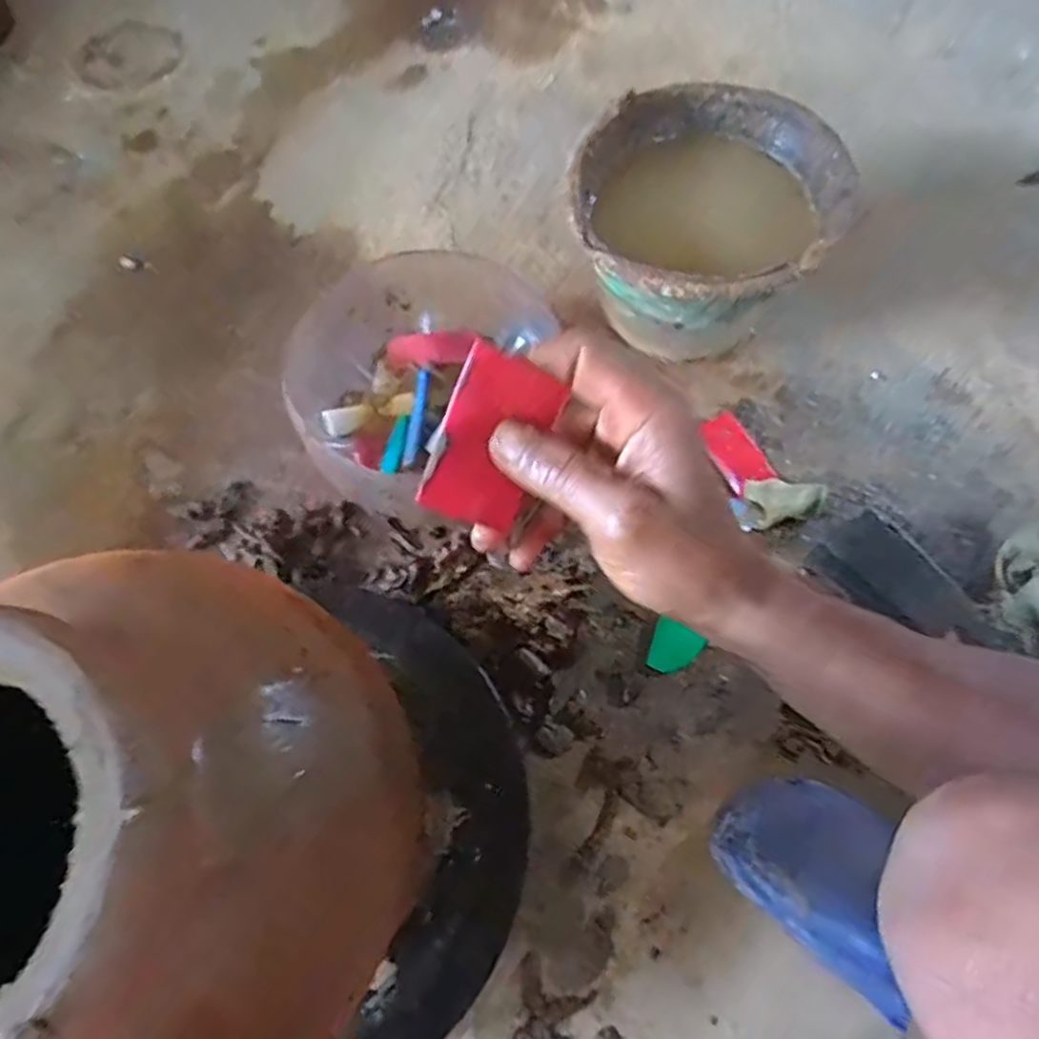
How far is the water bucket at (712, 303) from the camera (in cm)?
70.0
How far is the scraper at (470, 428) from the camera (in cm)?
29.6
